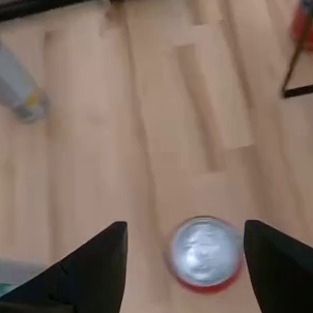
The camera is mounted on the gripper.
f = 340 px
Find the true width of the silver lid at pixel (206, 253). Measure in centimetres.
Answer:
Around 5.8 cm, I'd say.
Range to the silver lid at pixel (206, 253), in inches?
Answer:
Close to 10.5 in.
